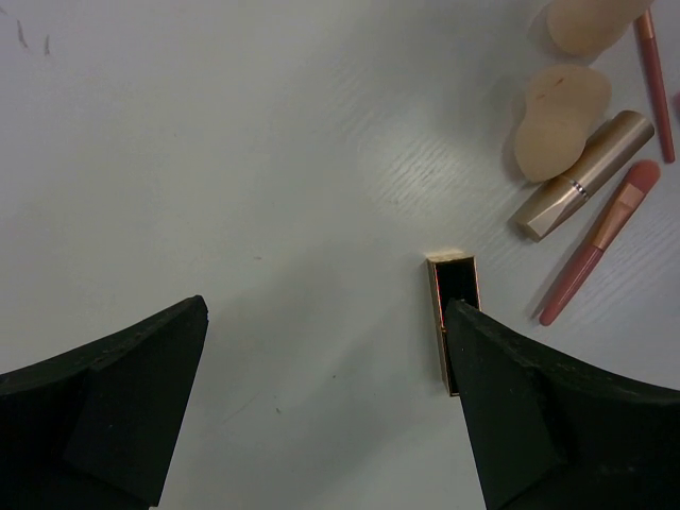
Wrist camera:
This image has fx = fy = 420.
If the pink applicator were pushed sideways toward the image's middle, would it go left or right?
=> Left.
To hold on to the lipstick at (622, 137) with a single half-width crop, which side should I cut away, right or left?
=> Left.
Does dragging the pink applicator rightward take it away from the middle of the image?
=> Yes.
